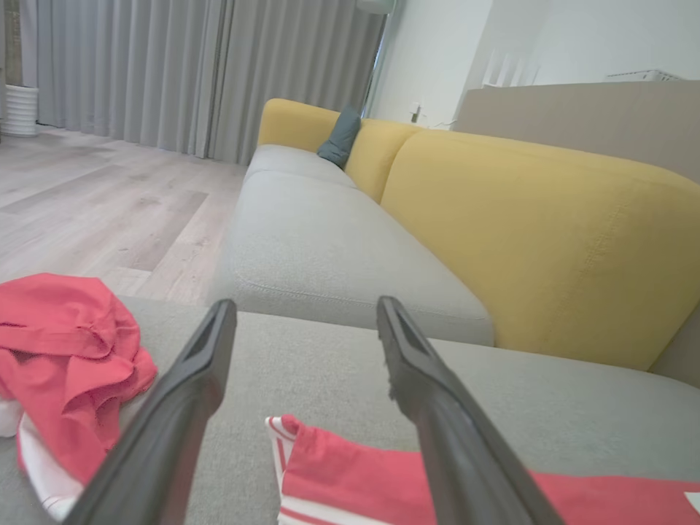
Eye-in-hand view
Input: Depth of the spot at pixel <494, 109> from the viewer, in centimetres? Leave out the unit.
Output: 157.1
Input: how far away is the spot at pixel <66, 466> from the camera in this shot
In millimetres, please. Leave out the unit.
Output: 192
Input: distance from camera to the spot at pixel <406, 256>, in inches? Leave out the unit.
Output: 34.3
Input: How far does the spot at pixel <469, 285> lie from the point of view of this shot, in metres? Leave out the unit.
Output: 0.918
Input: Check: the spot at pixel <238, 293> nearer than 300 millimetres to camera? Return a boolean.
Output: False
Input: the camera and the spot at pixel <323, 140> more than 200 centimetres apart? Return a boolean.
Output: True
